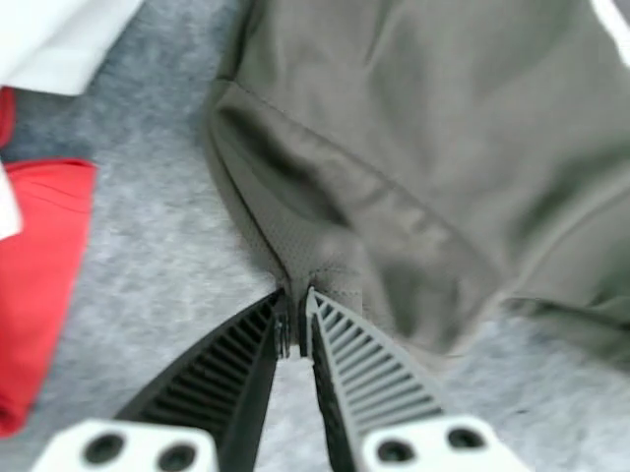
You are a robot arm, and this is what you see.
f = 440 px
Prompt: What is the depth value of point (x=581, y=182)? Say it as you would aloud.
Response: one hundred eighty-seven millimetres

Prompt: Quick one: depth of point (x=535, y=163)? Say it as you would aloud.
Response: one hundred eighty-nine millimetres

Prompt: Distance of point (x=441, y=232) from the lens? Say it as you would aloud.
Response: one hundred ninety-one millimetres

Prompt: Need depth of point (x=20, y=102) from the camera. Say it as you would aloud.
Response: one hundred sixty-eight millimetres

